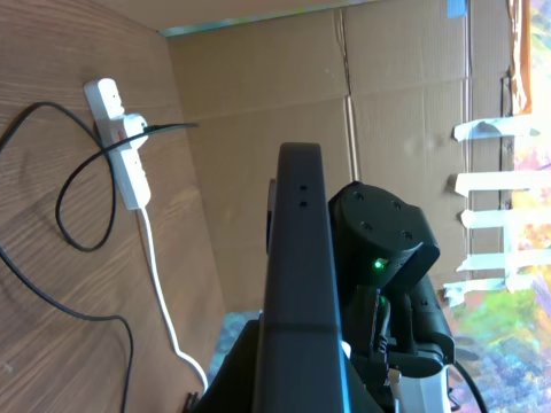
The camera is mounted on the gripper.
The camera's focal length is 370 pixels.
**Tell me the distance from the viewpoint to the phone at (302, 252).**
85 millimeters

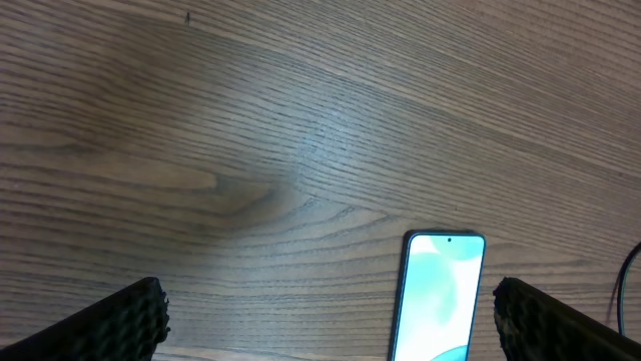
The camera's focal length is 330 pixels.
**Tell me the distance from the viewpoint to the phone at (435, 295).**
268 millimeters

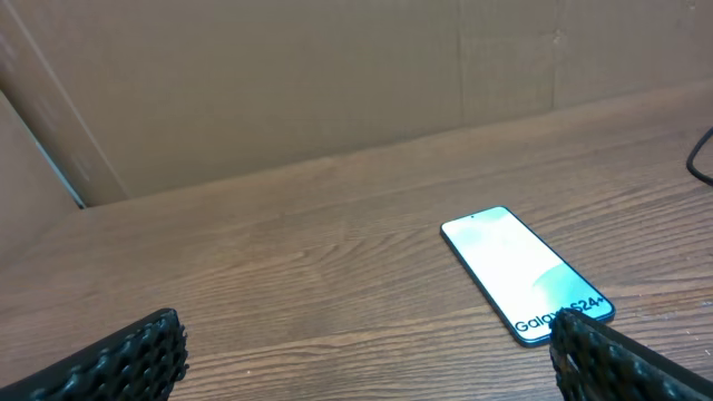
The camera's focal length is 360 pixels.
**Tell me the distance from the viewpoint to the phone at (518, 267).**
306 millimeters

